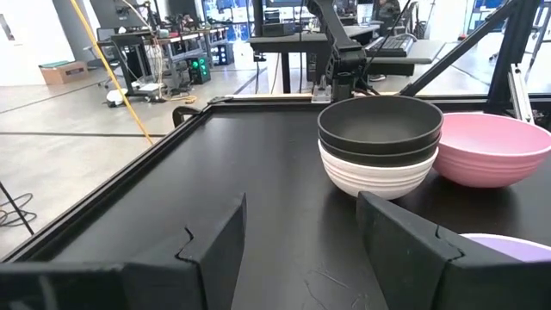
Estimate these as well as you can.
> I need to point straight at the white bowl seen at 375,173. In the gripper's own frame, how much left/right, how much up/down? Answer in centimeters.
Shift 9.6 centimeters right and 6.4 centimeters down.
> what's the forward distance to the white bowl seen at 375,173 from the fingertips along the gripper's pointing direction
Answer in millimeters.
183 millimeters in the pointing direction.
